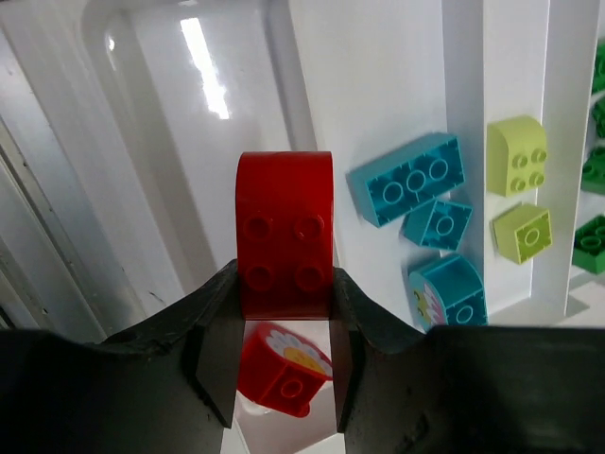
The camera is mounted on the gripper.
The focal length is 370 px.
**Question:** Quick one: depth of the lime brick at (522, 231)?
**Answer:** 260 mm

**Question:** Check whether the width of the red lego at (285, 189) is under 50 mm. Yes or no?
**Answer:** Yes

**Question:** wondering how long the red lego at (285, 189) is
**Answer:** 57 mm

